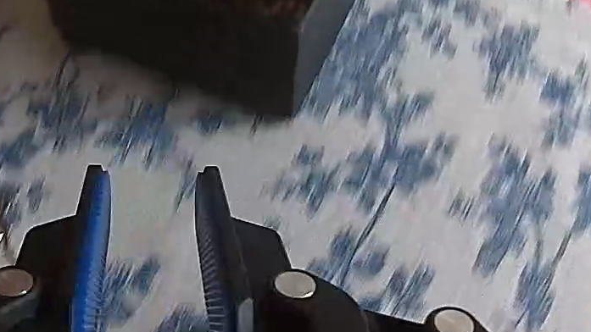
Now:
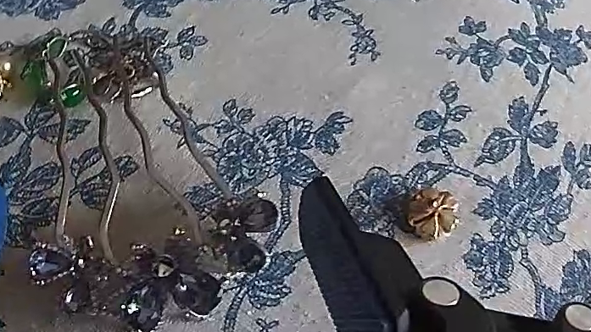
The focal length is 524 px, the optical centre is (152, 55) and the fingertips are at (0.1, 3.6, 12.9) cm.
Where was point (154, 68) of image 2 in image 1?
[6, 221]
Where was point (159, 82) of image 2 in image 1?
[7, 234]
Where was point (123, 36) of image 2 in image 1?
out of view
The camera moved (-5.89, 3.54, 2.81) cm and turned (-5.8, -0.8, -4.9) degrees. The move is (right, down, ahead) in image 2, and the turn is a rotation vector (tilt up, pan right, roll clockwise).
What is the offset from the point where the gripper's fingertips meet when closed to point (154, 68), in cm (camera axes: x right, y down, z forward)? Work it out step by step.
Match in image 1: (6, 221)
Lens distortion: too large to triangulate
Depth by eye ~ 17.0 cm
Right of the camera = (x - centre x) * depth / focal length = (154 - 152) * 17.0 / 524 = 0.1 cm
Down from the camera = (y - centre y) * depth / focal length = (68 - 55) * 17.0 / 524 = 0.4 cm
Offset = (right, down, depth) - fingertips = (0.1, 0.4, 17.0) - (0.1, 3.6, 12.9) = (0.0, -3.2, 4.1) cm
If I closed now, would that point be between the fingertips? no
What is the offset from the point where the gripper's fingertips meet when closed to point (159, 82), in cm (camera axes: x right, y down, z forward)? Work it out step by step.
Match in image 1: (7, 234)
Lens distortion: too large to triangulate
Depth by eye ~ 16.6 cm
Right of the camera = (x - centre x) * depth / focal length = (159 - 152) * 16.6 / 524 = 0.2 cm
Down from the camera = (y - centre y) * depth / focal length = (82 - 55) * 16.6 / 524 = 0.9 cm
Offset = (right, down, depth) - fingertips = (0.2, 0.9, 16.6) - (0.1, 3.6, 12.9) = (0.1, -2.7, 3.7) cm
If I closed now, would that point be between the fingertips? no
